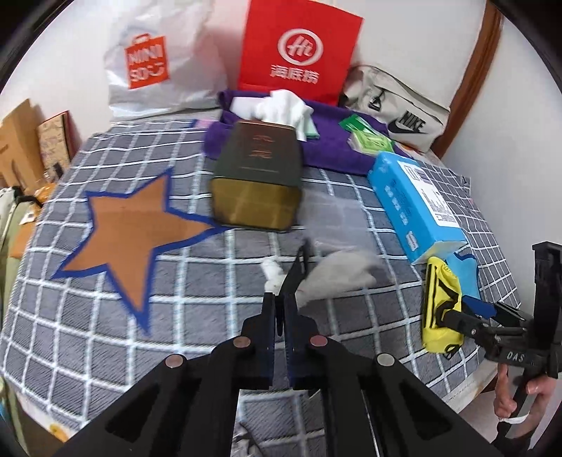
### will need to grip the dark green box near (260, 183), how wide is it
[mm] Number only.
75

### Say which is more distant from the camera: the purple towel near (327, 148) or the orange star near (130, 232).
purple towel

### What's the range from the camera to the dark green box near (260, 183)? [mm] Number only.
168

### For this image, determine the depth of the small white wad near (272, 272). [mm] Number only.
190

